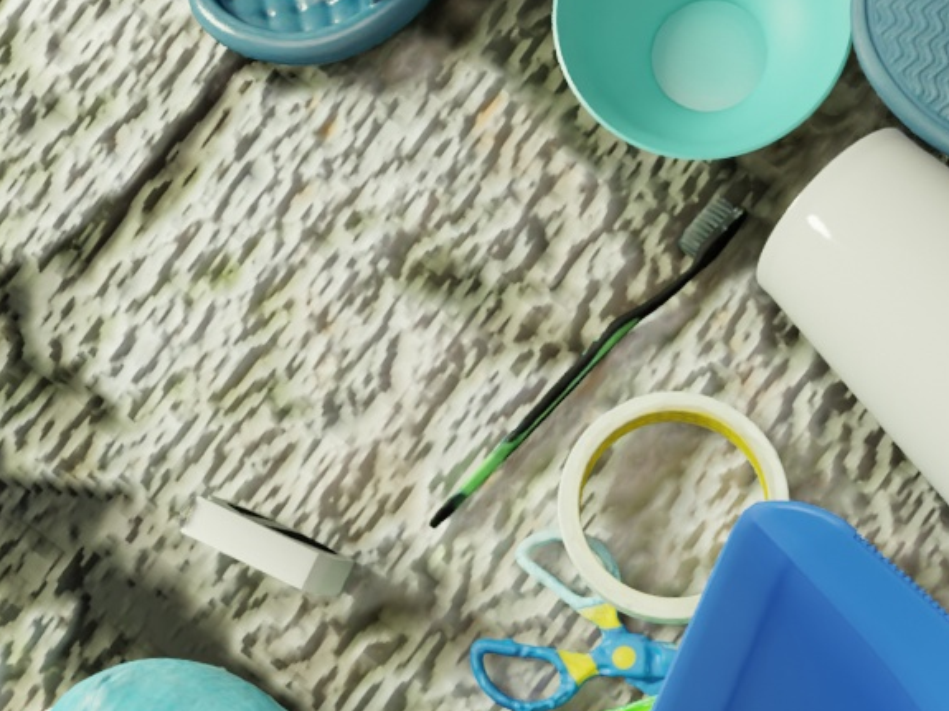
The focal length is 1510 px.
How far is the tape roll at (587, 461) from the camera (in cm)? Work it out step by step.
Edges: (737, 409), (589, 589)
True size ≈ 9.5 cm
Size in the image = √((737 - 589)² + (589 - 409)²) = 233 px
Distance = focal length · true size / size in the image = 1510 · 9.5 / 233 = 61.6 cm
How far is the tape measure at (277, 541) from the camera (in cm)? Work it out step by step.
Edges: (191, 512), (346, 583)
True size ≈ 6.9 cm
Size in the image = √((346 - 191)² + (583 - 512)²) = 170 px
Distance = focal length · true size / size in the image = 1510 · 6.9 / 170 = 61.3 cm
